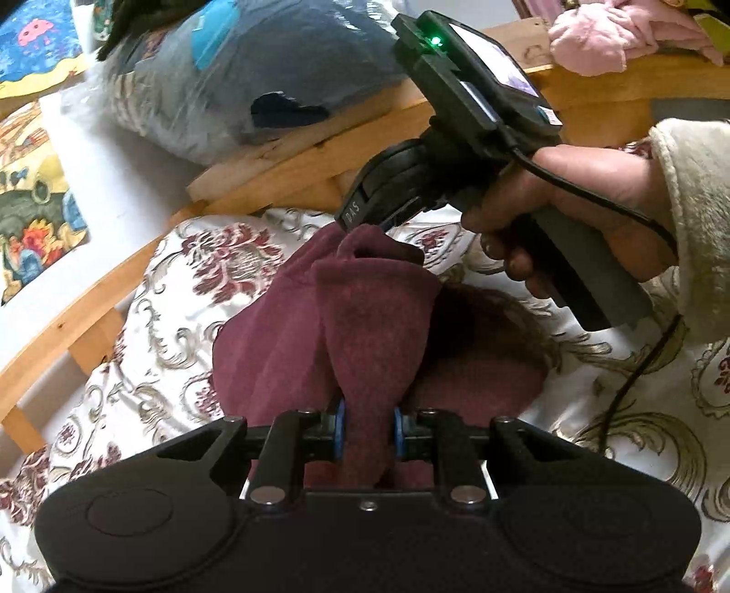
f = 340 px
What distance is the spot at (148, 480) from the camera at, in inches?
2.2 inches.
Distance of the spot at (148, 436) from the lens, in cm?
It's 29.6 centimetres away.
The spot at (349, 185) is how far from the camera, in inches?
Looks like 19.4 inches.
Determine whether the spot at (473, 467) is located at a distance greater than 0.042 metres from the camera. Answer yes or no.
Yes
